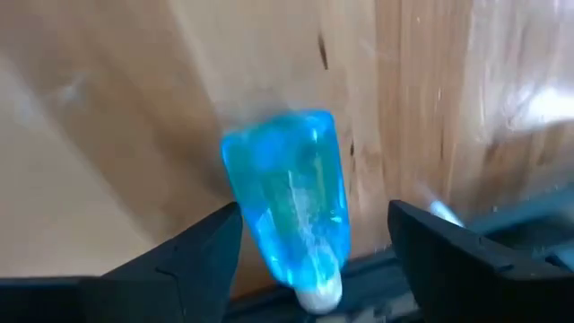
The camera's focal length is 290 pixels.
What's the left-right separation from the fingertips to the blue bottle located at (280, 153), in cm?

Left: 1.4 cm.

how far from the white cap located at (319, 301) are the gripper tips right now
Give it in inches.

1.8 in.

